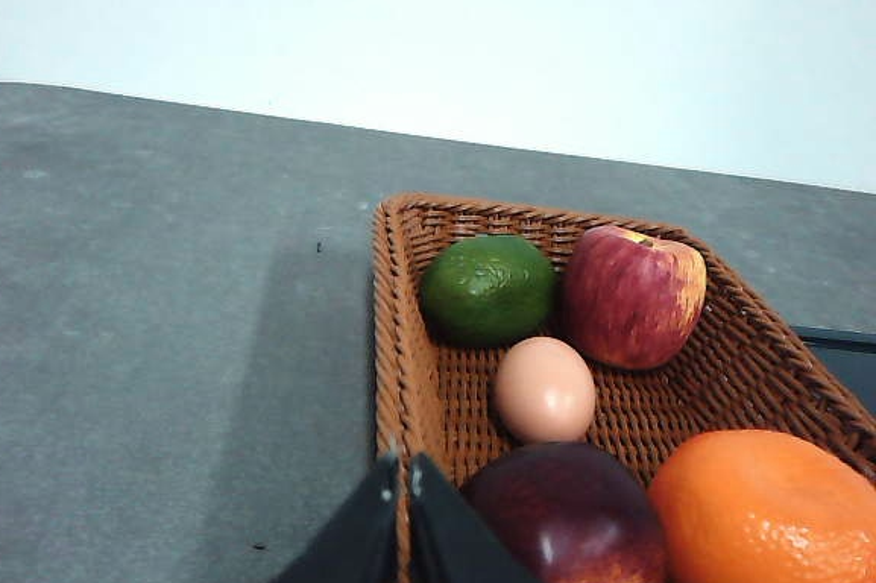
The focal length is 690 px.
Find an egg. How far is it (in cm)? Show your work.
Position in the image: (544, 389)
Endpoints: (492, 390), (595, 390)
Apparent span = 595 - 492 = 103 px
Actual span ≈ 4.4 cm
Depth = focal length × actual span / apparent span = 690 × 4.4 / 103 = 29.5 cm
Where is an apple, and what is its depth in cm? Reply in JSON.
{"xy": [633, 296], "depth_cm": 33.6}
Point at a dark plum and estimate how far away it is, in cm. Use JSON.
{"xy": [579, 530], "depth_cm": 19.6}
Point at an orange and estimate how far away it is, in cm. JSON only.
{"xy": [764, 536], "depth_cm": 20.8}
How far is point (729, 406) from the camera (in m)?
0.331
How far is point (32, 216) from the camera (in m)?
0.447
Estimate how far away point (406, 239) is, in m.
0.386
